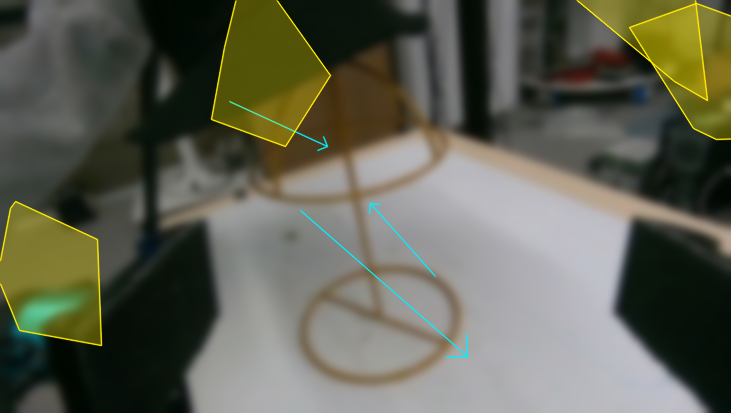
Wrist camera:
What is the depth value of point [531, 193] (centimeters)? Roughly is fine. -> 60cm.
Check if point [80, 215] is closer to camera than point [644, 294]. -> No.
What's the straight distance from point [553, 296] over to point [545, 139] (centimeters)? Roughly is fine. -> 234cm.
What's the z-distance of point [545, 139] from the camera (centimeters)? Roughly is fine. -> 253cm.
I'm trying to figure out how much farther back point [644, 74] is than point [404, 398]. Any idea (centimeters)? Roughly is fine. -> 262cm.
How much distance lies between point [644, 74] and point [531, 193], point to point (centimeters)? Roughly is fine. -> 304cm.
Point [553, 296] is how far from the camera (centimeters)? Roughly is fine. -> 41cm.
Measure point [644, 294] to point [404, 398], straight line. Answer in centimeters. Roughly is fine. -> 30cm.
